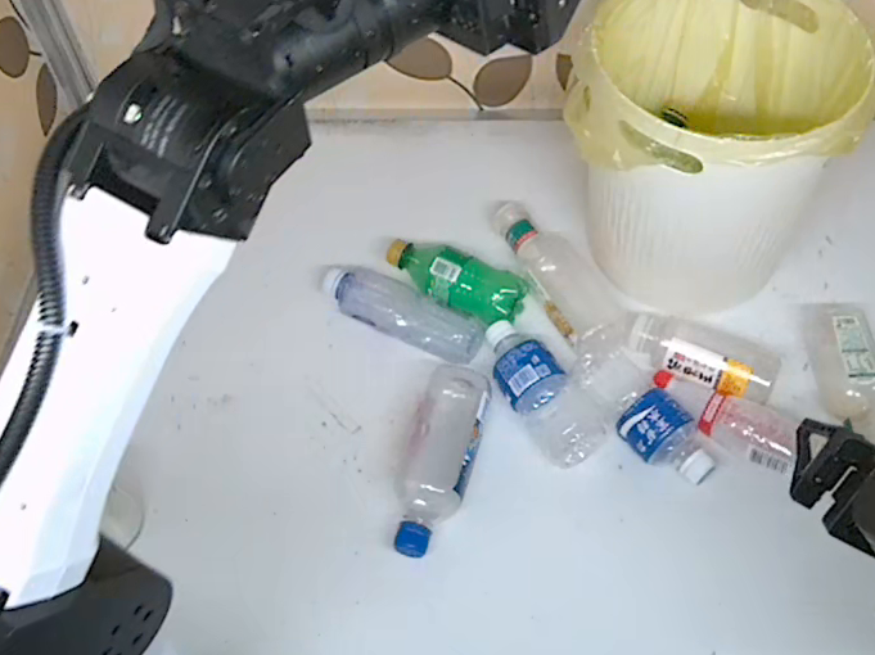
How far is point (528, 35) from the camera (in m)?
0.481
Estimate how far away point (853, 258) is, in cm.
108.3
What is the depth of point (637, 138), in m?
0.837
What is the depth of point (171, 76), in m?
0.417
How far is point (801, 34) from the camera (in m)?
0.964
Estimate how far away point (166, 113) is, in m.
0.403
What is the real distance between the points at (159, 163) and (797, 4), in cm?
73.2
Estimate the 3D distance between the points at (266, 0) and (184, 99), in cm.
5.5
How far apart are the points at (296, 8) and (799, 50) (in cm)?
69.1
